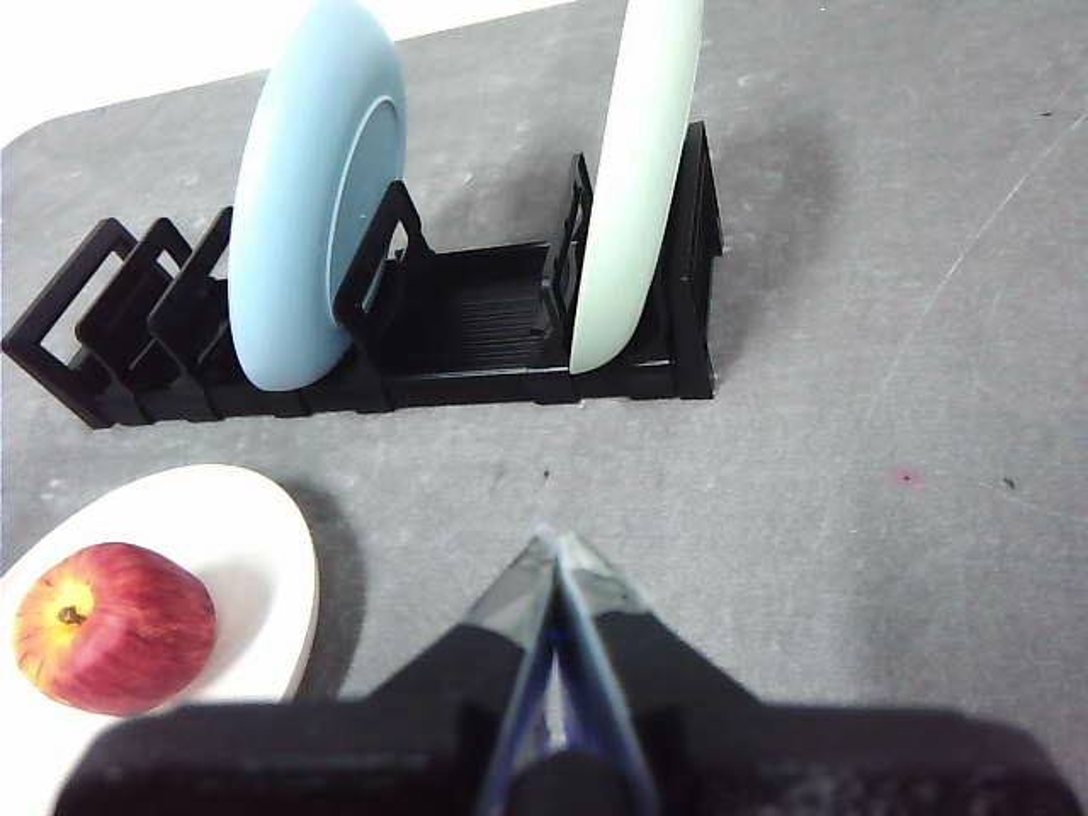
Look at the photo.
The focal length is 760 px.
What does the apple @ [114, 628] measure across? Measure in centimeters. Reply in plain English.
In reality, the apple @ [114, 628] is 8 cm wide.

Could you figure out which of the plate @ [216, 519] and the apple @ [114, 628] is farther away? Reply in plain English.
Seen from the camera, of the plate @ [216, 519] and the apple @ [114, 628] the further one is the plate.

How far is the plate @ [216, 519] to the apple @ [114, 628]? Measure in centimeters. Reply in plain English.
The real-world distance between the plate @ [216, 519] and the apple @ [114, 628] is approximately 10 cm.

